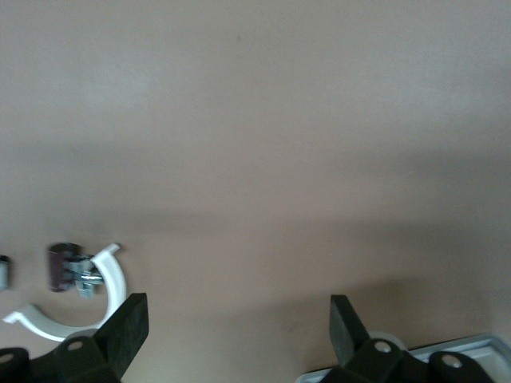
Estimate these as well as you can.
Forward gap along the tool axis between gripper tips and the C-shaped white clip located at (29, 315)?
26.1cm
Tell me whether the C-shaped white clip located at (29, 315) is above or below the gripper axis in the wrist view, and how far.
down: 13.3cm
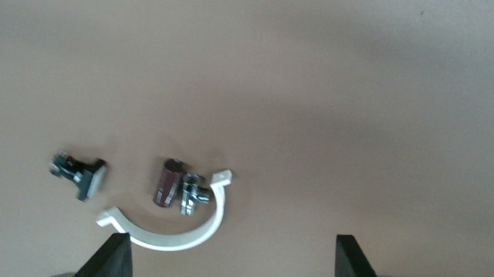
Forward gap along the tool axis between gripper tips and the white curved clip located at (149, 239)?
32.8cm
